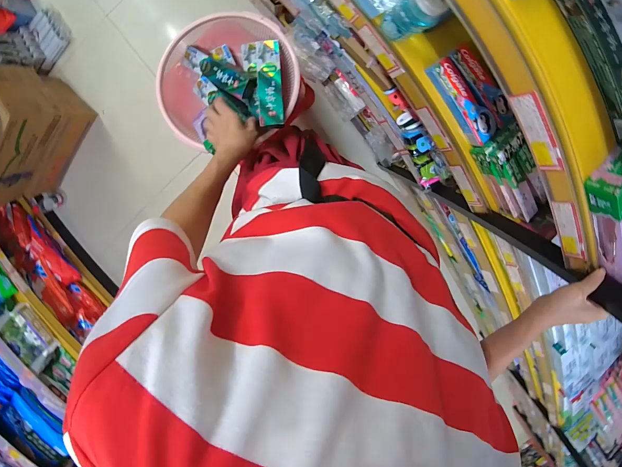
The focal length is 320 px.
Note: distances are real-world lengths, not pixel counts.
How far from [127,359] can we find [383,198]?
0.32m

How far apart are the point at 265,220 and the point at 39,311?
116.5cm

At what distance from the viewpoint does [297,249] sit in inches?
9.11

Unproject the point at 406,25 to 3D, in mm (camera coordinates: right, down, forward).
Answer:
(137, -292, 373)

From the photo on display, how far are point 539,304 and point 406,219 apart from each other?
21.6cm

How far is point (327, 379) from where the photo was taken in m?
0.15

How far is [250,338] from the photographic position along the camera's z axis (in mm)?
166

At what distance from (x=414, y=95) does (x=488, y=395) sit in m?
0.47

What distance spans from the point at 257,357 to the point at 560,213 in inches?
14.58

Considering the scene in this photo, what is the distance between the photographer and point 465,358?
239 millimetres

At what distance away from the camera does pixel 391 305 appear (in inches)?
8.81

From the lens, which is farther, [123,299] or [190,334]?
[123,299]

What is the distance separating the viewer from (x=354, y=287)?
0.21 m

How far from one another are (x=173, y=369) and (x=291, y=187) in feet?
0.89

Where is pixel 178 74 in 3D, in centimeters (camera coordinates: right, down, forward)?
(-32.2, -38.5, 66.7)

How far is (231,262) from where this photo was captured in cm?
22.3

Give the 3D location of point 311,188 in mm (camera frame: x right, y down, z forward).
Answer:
(0, -50, 356)

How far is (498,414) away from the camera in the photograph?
0.737ft

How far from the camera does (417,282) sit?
28.0cm
